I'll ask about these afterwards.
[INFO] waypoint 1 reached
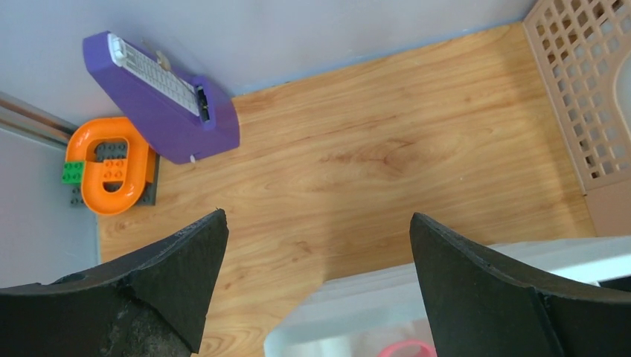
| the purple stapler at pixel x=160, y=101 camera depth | 34 centimeters |
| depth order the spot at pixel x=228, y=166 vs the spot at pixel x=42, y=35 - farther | the spot at pixel x=228, y=166 |
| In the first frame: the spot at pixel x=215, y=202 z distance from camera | 45 centimeters |
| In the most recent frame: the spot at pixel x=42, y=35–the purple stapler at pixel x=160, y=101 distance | 13 centimeters |
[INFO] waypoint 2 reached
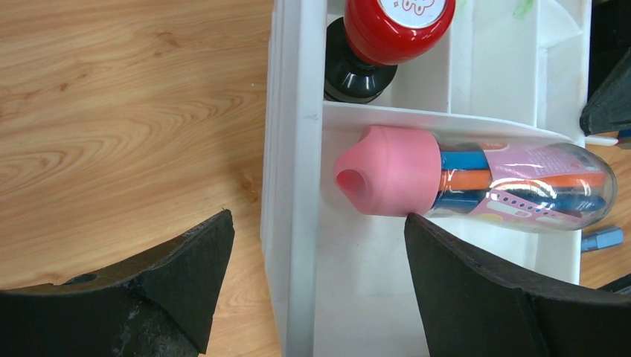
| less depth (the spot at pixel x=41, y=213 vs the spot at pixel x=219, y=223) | the spot at pixel x=219, y=223 |
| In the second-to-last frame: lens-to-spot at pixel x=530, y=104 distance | 43 centimeters |
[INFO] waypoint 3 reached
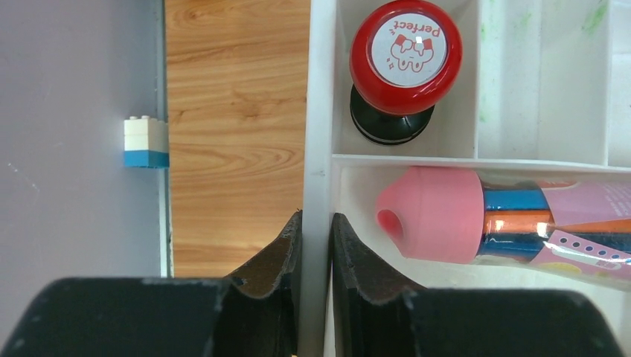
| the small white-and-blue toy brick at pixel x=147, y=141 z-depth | 39 centimeters |
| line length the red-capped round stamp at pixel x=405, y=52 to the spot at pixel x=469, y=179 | 6 centimeters |
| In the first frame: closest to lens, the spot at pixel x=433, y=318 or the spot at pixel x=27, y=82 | the spot at pixel x=433, y=318 |
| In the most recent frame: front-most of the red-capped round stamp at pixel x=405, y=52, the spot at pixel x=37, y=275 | the red-capped round stamp at pixel x=405, y=52 |
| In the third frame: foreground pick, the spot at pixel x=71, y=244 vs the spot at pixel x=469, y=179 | the spot at pixel x=469, y=179 |
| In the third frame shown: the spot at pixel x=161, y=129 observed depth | 41 centimeters |
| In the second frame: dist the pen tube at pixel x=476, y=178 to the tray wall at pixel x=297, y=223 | 8 centimeters |
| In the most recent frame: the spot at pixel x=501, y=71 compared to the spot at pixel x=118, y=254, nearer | the spot at pixel x=501, y=71 |
